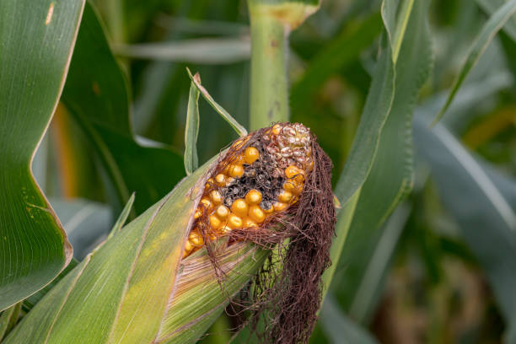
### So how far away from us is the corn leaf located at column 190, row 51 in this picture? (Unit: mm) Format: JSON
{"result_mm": 640}

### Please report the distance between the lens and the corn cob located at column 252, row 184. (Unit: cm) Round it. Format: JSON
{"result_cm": 31}

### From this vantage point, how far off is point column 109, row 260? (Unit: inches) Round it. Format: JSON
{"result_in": 12}

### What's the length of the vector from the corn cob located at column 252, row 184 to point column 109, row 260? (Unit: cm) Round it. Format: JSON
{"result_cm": 7}

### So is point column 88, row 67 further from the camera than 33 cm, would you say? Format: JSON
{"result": true}

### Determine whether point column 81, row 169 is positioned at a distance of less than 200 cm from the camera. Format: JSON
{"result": true}

